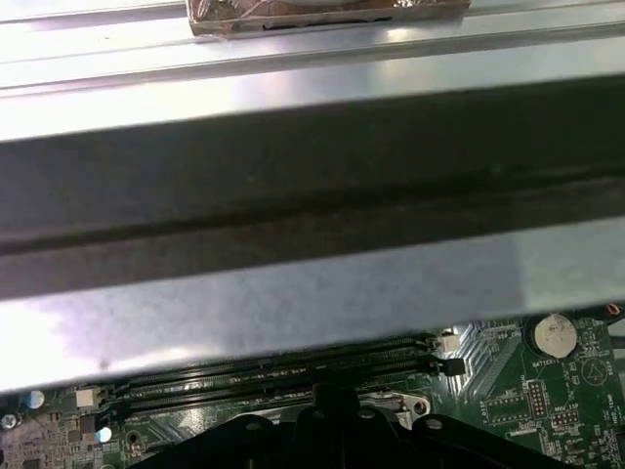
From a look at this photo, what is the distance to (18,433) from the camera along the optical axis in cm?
16.6

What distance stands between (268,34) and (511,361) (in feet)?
0.695

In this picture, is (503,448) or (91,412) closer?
(503,448)

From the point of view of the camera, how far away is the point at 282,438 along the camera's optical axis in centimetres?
10.8

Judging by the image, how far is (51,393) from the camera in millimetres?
163

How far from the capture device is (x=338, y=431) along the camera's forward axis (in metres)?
0.106

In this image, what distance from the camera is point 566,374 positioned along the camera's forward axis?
17.9cm

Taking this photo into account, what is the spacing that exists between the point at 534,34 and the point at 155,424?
0.287m

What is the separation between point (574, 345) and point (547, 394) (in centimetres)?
2.7

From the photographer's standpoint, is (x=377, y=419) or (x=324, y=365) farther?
(x=324, y=365)

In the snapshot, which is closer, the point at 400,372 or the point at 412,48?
the point at 400,372

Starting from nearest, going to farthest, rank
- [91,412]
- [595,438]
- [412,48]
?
[91,412]
[595,438]
[412,48]

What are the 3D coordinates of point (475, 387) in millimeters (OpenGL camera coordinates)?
(75, -68, -176)

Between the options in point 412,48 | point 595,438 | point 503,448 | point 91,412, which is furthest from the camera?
point 412,48

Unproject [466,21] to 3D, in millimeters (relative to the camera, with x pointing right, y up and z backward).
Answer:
(90, 127, -223)

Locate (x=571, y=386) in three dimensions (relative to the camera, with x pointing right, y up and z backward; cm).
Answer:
(12.1, -6.9, -17.9)

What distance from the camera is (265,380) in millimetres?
172

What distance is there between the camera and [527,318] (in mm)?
182

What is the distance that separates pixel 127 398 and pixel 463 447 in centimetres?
13.7

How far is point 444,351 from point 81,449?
6.39 inches

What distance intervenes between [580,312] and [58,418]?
9.54 inches

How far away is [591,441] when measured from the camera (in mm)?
176

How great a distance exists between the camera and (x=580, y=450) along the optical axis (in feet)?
0.574
